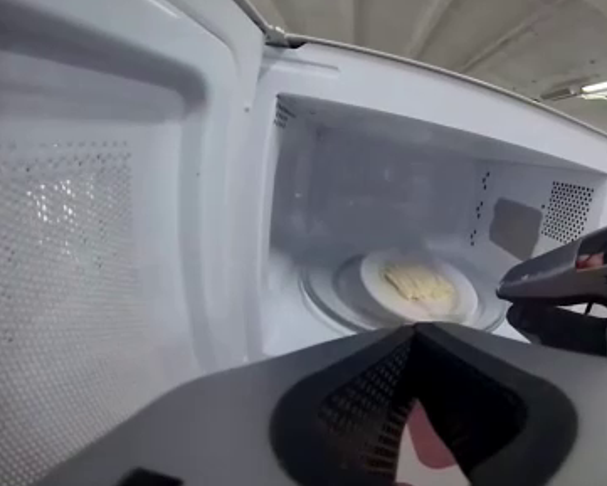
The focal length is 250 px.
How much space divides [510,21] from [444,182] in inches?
140.00

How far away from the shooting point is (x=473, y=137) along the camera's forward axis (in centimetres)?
13.2

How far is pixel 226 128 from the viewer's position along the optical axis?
4.34 inches

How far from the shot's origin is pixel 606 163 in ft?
0.332

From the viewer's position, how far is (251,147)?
0.461 feet

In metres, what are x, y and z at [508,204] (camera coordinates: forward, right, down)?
(0.264, 0.272, -0.047)

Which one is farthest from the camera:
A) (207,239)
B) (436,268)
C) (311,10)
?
(311,10)

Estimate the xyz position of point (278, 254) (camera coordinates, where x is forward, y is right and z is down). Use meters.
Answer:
(0.301, -0.028, 0.013)

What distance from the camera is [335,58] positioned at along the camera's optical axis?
0.119 meters

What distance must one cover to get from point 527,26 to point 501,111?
12.356 feet

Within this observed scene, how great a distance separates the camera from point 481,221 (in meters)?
0.334

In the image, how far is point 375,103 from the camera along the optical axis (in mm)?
124

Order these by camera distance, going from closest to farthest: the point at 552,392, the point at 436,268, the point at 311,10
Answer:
the point at 552,392 → the point at 436,268 → the point at 311,10

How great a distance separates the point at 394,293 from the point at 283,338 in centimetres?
11.4

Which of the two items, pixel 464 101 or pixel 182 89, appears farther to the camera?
pixel 464 101

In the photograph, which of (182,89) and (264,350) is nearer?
(182,89)

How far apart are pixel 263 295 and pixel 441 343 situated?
12.8 centimetres

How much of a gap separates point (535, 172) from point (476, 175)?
0.141 metres

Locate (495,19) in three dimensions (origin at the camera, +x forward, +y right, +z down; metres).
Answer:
(1.751, 2.091, -2.782)

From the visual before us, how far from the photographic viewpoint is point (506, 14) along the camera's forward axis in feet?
5.105

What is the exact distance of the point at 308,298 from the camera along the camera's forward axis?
260 mm

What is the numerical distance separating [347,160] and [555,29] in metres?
3.752
